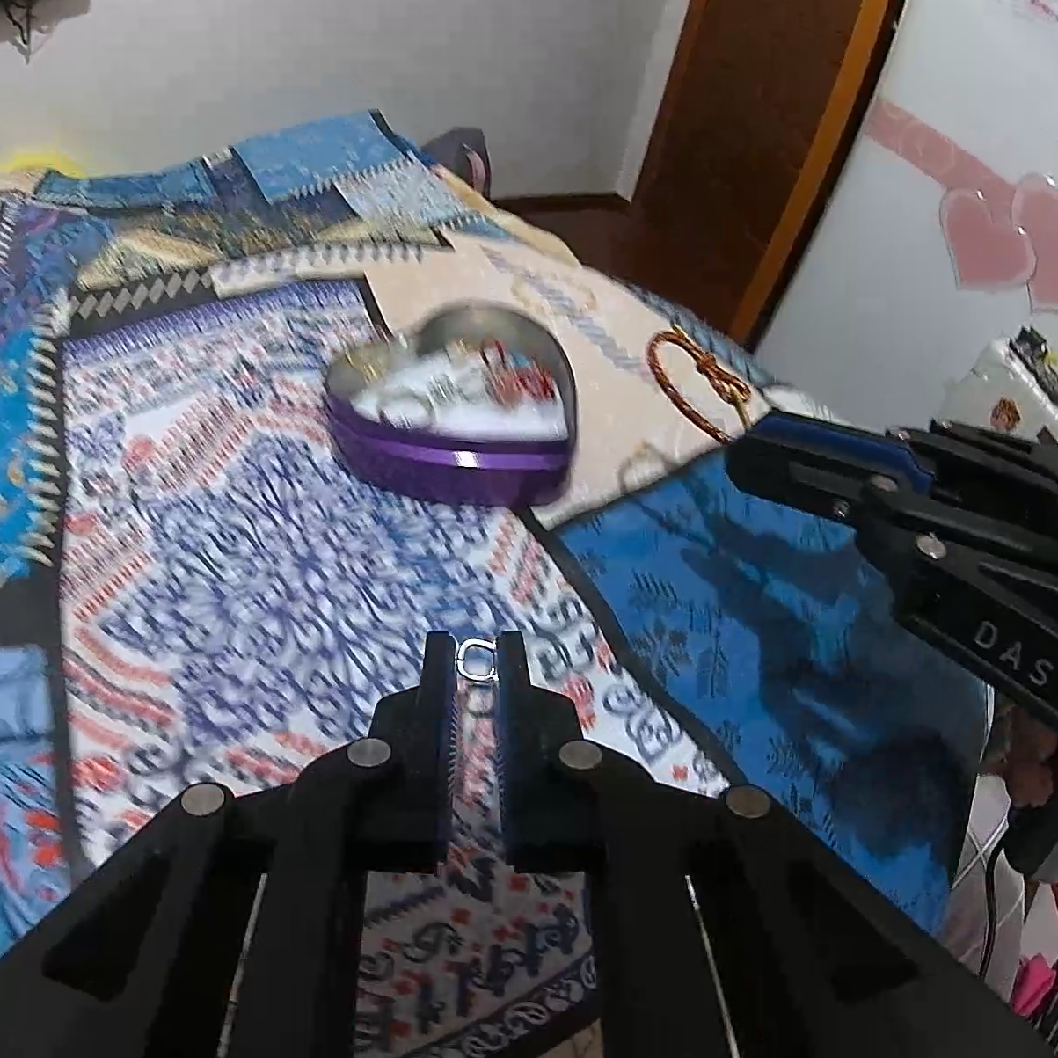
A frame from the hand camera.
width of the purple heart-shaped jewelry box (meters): 0.091
